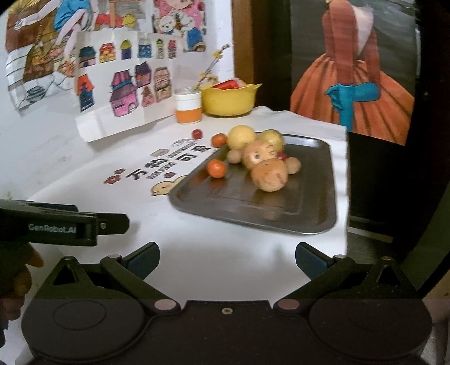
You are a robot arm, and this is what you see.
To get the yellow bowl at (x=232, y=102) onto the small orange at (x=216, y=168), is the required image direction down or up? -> down
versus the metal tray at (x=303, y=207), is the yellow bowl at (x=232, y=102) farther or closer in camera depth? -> farther
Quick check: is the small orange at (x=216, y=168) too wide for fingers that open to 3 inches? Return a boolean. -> false
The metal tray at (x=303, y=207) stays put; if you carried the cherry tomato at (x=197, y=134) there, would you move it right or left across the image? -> right
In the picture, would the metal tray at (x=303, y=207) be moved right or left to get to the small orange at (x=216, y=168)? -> left
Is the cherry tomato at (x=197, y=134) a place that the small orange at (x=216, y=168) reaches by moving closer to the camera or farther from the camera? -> farther
